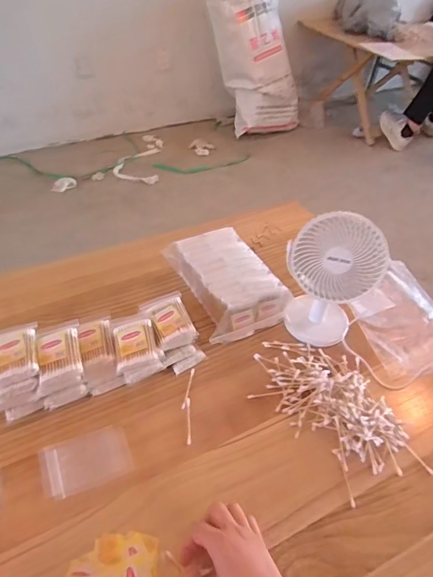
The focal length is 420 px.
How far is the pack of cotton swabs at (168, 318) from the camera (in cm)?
65.2
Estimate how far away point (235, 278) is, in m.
0.743
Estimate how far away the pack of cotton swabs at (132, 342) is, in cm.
61.8
